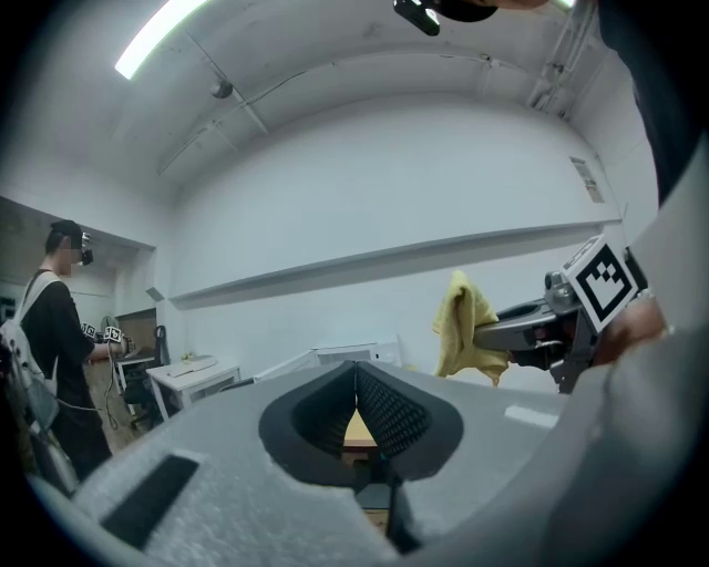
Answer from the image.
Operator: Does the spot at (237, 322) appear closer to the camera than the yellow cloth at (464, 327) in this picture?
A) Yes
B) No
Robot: B
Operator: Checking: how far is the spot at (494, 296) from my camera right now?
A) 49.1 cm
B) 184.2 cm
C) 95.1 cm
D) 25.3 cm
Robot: C
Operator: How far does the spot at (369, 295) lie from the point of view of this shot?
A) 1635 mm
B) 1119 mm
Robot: B
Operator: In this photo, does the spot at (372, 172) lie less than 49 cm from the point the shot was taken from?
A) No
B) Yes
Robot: A
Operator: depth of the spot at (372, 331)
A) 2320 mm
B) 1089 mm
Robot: B
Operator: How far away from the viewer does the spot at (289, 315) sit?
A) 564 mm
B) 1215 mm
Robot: B
